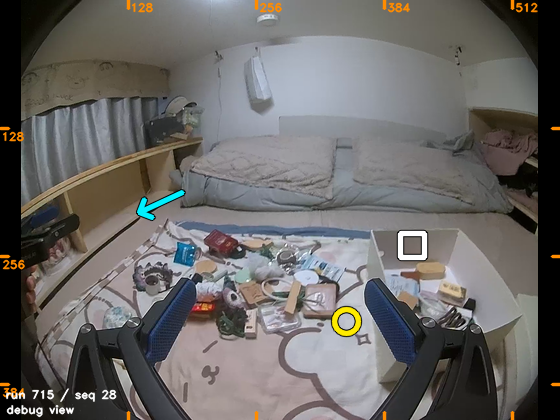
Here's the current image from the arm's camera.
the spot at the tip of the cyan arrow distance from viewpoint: 31 in
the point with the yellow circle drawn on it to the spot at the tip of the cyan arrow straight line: 38 in
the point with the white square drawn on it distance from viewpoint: 15 in
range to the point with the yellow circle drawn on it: 13 in
